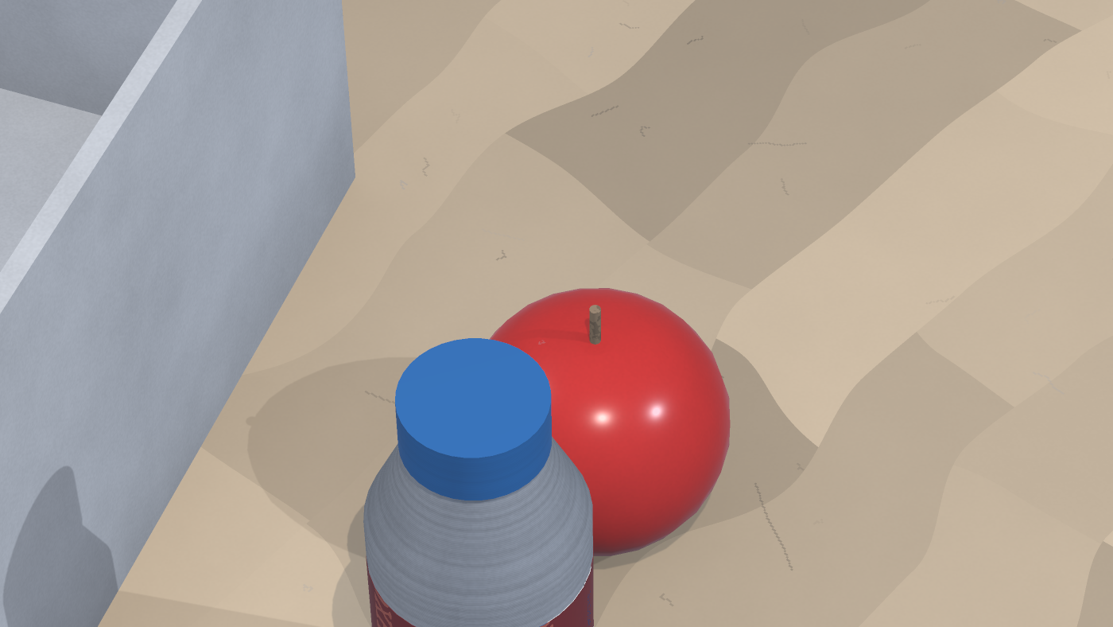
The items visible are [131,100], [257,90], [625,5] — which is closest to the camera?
[131,100]

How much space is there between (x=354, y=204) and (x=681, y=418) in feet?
0.463

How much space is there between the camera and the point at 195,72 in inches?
29.08

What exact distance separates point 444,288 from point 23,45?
0.413 ft

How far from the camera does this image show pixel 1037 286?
83.6 cm

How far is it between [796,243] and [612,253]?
0.149 feet

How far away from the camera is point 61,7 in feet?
2.784

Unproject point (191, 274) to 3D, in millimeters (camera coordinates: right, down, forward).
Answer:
(-82, -9, 769)

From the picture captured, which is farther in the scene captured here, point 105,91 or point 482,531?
point 105,91

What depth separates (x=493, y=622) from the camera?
26.66 inches

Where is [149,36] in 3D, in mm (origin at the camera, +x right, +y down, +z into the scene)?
(-100, -68, 844)

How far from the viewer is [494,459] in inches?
25.68

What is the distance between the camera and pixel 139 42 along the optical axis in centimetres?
84.7

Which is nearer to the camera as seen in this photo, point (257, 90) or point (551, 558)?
point (551, 558)

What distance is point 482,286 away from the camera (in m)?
0.838

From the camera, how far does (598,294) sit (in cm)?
76.7

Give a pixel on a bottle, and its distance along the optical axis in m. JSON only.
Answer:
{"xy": [478, 500], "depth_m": 0.661}

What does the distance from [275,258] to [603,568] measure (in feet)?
0.369
